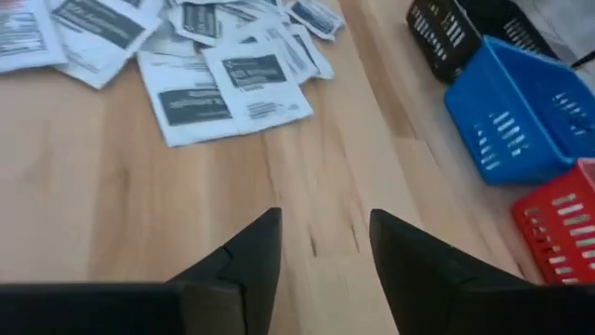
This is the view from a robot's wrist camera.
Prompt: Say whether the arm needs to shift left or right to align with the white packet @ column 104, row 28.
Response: left

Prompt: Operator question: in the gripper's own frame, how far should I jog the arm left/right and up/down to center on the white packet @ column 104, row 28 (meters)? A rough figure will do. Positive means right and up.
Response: -0.11, 0.07

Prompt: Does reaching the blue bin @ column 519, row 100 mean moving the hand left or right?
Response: right

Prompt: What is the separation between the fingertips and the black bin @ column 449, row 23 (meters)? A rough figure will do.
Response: 0.25

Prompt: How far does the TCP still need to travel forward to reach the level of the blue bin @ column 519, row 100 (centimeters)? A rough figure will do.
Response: 12

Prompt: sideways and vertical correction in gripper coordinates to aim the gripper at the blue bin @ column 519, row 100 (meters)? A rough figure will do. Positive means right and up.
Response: 0.14, 0.03

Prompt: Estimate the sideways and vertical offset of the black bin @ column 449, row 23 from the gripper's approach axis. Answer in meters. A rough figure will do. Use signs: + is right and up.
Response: 0.13, 0.08

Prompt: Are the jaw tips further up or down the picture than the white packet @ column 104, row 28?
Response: down

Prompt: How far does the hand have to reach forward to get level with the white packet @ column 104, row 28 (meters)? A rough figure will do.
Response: 0.07

